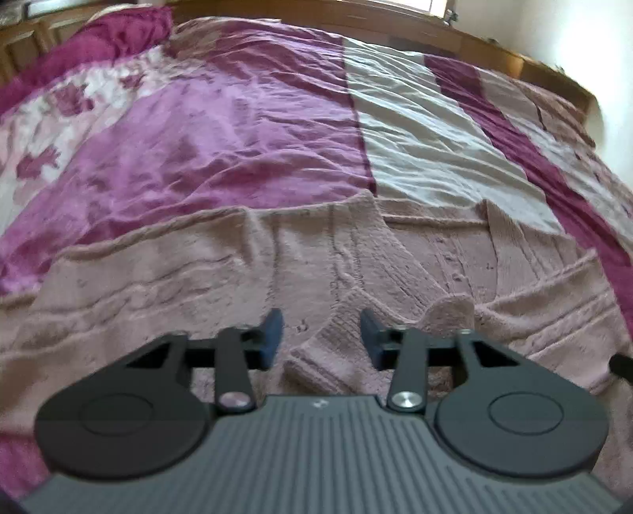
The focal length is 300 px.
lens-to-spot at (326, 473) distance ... 4 centimeters
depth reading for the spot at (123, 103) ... 45 centimeters
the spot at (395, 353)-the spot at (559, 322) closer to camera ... The spot at (395, 353)
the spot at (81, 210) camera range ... 23 centimeters
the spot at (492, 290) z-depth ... 22 centimeters
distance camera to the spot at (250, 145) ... 35 centimeters
